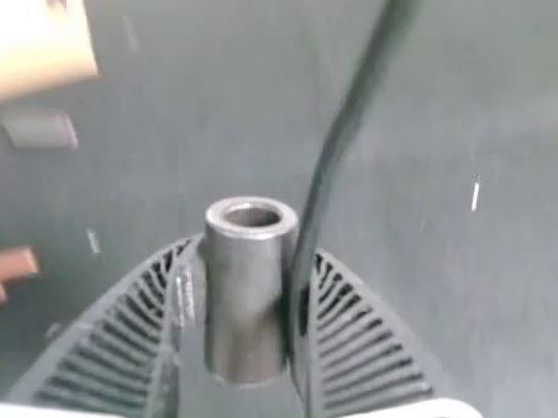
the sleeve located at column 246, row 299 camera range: 11.9 centimeters
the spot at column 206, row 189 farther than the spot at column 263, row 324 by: 20.4 centimeters
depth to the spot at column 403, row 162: 32.4 centimeters
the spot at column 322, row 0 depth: 37.8 centimeters
